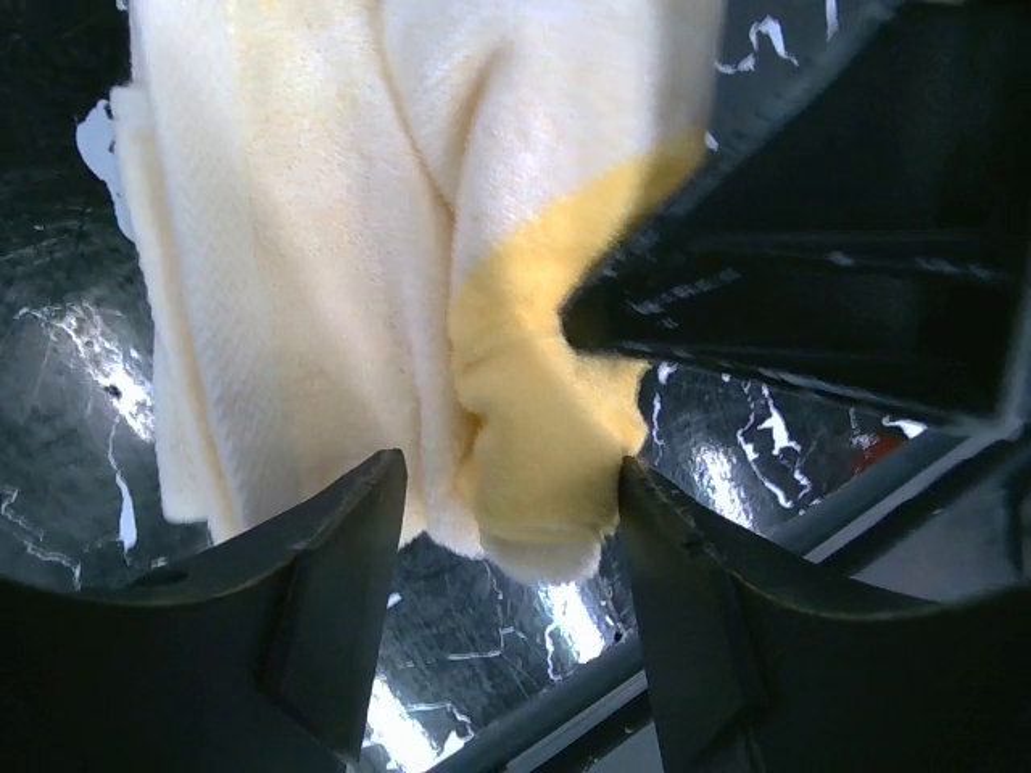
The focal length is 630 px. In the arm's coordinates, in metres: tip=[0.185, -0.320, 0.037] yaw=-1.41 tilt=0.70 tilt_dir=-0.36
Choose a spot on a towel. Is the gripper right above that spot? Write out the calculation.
Towel: at (377, 189)
Where the gripper would land: (509, 473)
Error right in the picture ≈ -0.025 m
Error up in the picture ≈ 0.064 m
Picture right, in the arm's axes = (cos(yaw), sin(yaw)) = (cos(-1.41), sin(-1.41)) = (0.160, -0.987)
Picture up, in the arm's axes = (-sin(yaw), cos(yaw)) = (0.987, 0.160)
Move = error right × picture right + error up × picture up = -0.025 × (0.160, -0.987) + 0.064 × (0.987, 0.160) = (0.059, 0.035) m
New position = tip + move = (0.185, -0.320) + (0.059, 0.035) = (0.244, -0.285) m
Distance to move = √(0.059² + 0.035²) = 0.069 m
Lined up (within 0.02 m)? 0.069 ≥ 0.02, so no
